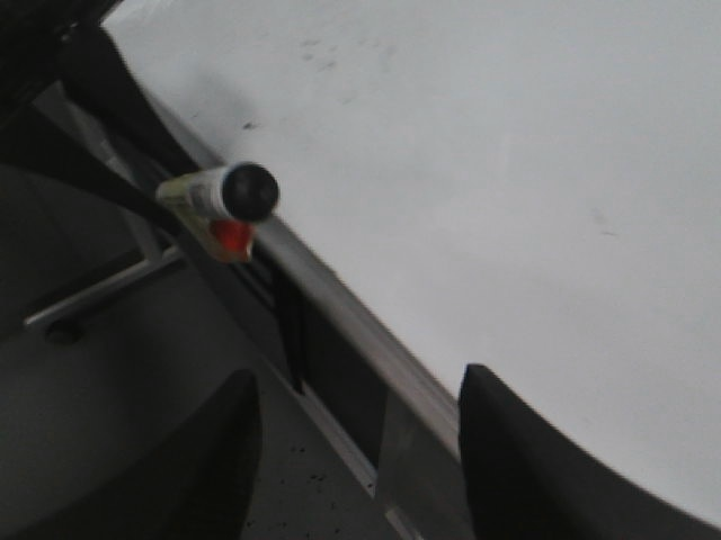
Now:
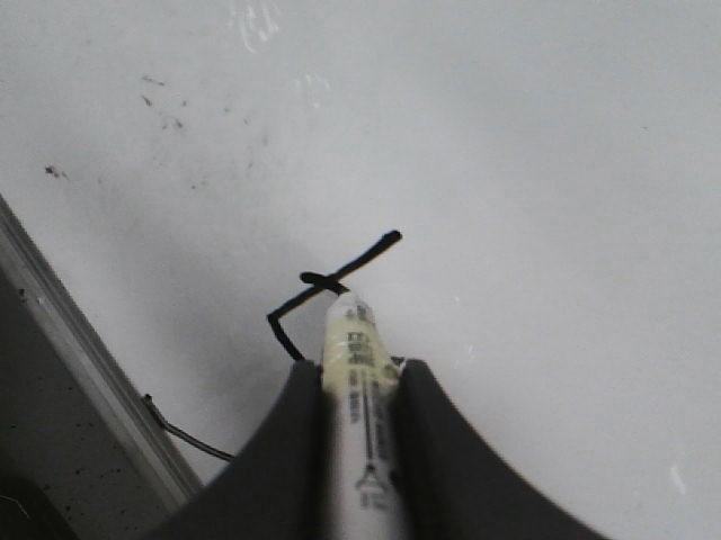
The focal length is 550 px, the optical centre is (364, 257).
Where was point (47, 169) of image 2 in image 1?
[245, 126]
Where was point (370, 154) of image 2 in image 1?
[470, 34]
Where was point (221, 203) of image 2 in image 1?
[366, 106]
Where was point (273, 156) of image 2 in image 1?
[400, 61]
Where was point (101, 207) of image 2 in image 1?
[284, 137]
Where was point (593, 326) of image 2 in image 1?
[670, 96]
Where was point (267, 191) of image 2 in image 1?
[398, 87]
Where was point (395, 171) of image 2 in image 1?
[491, 39]
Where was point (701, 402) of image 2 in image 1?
out of view
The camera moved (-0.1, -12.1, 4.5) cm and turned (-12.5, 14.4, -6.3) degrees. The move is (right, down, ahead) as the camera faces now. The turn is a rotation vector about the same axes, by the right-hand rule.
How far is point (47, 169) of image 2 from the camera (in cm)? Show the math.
In image 1: (245, 126)
Lens distortion: small
Without the rotation = (245, 126) rotated by (12.5, -14.4, 6.3) degrees = (96, -54)
Parallax in y = -54 - 169 = -223 px
Pixels from centre = -54 - 257 = -311 px
Depth = (focal length × move down - pixels from centre × move ahead) / parallax = (550 × (-12.1) - (-311) × 4.5) / (-223) = (-6655 - (-1399.5)) / (-223) = -5255.5 / (-223) = 23.6 cm
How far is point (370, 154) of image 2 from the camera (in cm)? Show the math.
In image 1: (470, 34)
Lens distortion: small
Without the rotation = (470, 34) rotated by (12.5, -14.4, 6.3) degrees = (368, -107)
Parallax in y = -107 - 154 = -261 px
Pixels from centre = -107 - 257 = -364 px
Depth = (focal length × move down - pixels from centre × move ahead) / parallax = (550 × (-12.1) - (-364) × 4.5) / (-261) = (-6655 - (-1638)) / (-261) = -5017 / (-261) = 19.2 cm
